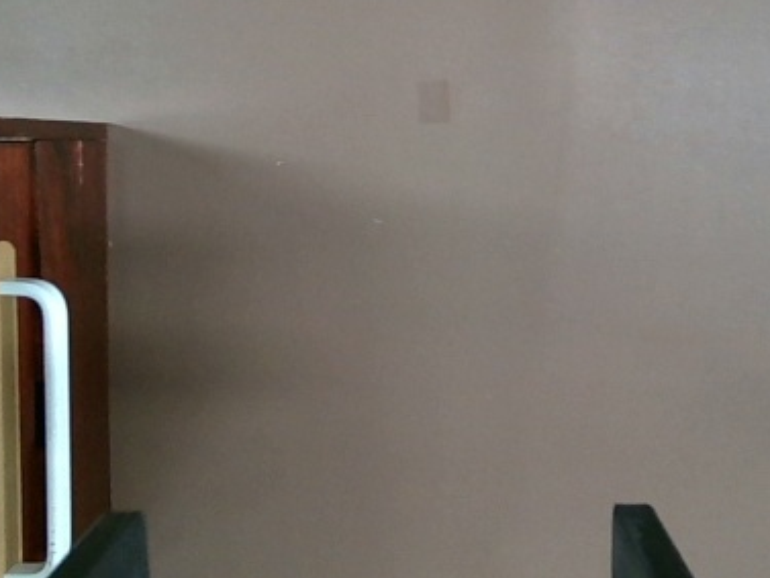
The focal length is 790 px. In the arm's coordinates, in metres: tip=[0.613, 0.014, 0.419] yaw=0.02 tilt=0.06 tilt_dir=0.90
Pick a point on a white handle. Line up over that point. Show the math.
White handle: pixel (62, 423)
Going straight down, the gripper lands at: (390, 235)
Gap right in the picture: about -0.176 m
Gap up in the picture: about -0.080 m
Picture right, in the arm's axes = (cos(yaw), sin(yaw)) = (cos(0.02), sin(0.02)) = (1.000, 0.020)
Picture up, in the arm's axes = (-sin(yaw), cos(yaw)) = (-0.020, 1.000)
Move = gap right * picture right + gap up * picture up = -0.176 * (1.000, 0.020) + (-0.080) * (-0.020, 1.000) = (-0.174, -0.084) m
Target = tip + move = (0.613, 0.014) + (-0.174, -0.084) = (0.439, -0.070) m
Length of the move = sqrt((-0.174)^2 + (-0.084)^2) = 0.193 m
Lined up before moving (within 0.02 m)? 0.193 >= 0.02, so no
